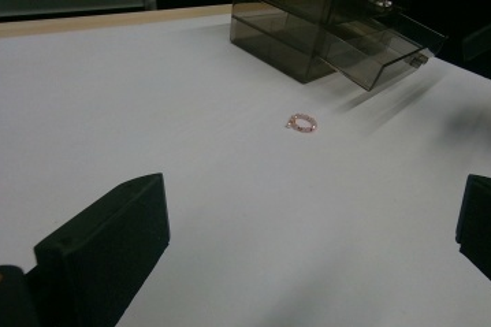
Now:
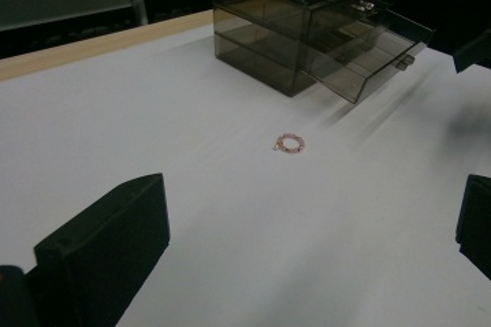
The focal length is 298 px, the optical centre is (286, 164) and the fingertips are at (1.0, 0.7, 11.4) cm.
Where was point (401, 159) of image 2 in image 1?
[411, 149]
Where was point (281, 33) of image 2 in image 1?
[300, 16]
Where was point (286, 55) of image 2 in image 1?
[303, 40]
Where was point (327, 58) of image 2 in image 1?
[345, 45]
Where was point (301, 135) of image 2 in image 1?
[314, 116]
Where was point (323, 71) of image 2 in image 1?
[339, 60]
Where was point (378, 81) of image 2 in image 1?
[393, 73]
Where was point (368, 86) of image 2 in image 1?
[384, 76]
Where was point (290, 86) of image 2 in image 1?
[304, 73]
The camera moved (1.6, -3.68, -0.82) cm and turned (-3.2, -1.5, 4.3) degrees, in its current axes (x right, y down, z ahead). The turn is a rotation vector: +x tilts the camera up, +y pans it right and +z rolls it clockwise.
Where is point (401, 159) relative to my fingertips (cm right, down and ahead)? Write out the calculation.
In image 1: (411, 149)
Lens distortion: small
Corrected for the turn = (411, 149) rotated by (3.2, 1.5, -4.3) degrees = (419, 122)
Disparity in y = 122 - 159 = -37 px
Pixels from centre = 122 - 164 = -42 px
Depth = (focal length * move down - pixels from centre * move ahead) / disparity = (298 * (-3.68) - (-42) * (-0.82)) / (-37) = (-1096.64 - 34.44) / (-37) = -1131.08 / (-37) = 30.6 cm
Right of the camera = (x - centre x) * depth / focal length = (401 - 286) * 30.6 / 298 = 11.8 cm
Down from the camera = (y - centre y) * depth / focal length = (159 - 164) * 30.6 / 298 = -0.5 cm
From the fingertips = (right, down, depth) - fingertips = (11.8, -0.5, 30.6) - (1.0, 0.7, 11.4) = (10.8, -1.2, 19.2) cm
Is that point where the fingertips would close? no
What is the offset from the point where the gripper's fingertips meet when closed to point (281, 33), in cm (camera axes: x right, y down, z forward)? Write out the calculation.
In image 1: (300, 16)
Lens distortion: small
Corrected for the turn = (300, 16) rotated by (3.2, 1.5, -4.3) degrees = (296, -6)
Disparity in y = -6 - 33 = -39 px
Pixels from centre = -6 - 164 = -170 px
Depth = (focal length * move down - pixels from centre * move ahead) / disparity = (298 * (-3.68) - (-170) * (-0.82)) / (-39) = (-1096.64 - 139.4) / (-39) = -1236.04 / (-39) = 31.7 cm
Right of the camera = (x - centre x) * depth / focal length = (281 - 286) * 31.7 / 298 = -0.5 cm
Down from the camera = (y - centre y) * depth / focal length = (33 - 164) * 31.7 / 298 = -13.9 cm
From the fingertips = (right, down, depth) - fingertips = (-0.5, -13.9, 31.7) - (1.0, 0.7, 11.4) = (-1.5, -14.6, 20.3) cm
Is that point where the fingertips would close? no
